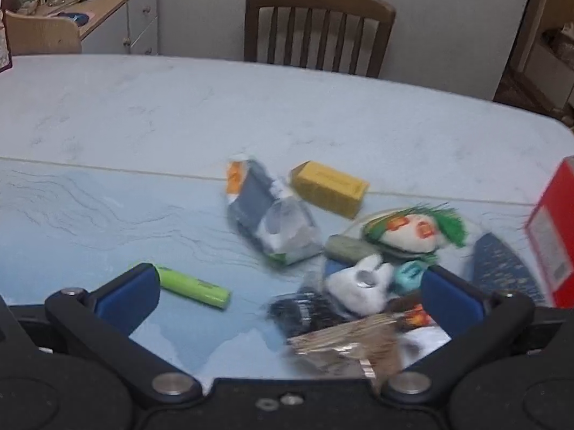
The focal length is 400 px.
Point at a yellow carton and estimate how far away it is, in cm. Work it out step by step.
Position in the image: (321, 184)
Opposite edges: (290, 174), (361, 201)
Size in pixels = √((361 − 290)² + (201 − 174)²) = 76 px
True size ≈ 7.8 cm
Distance from the camera = focal length × true size / size in pixels = 400 × 7.8 / 76 = 41.1 cm
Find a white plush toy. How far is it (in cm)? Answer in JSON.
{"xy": [360, 286], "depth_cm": 32.1}
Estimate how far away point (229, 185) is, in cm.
38.7
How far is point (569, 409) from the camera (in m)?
0.046
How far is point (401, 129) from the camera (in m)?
0.573
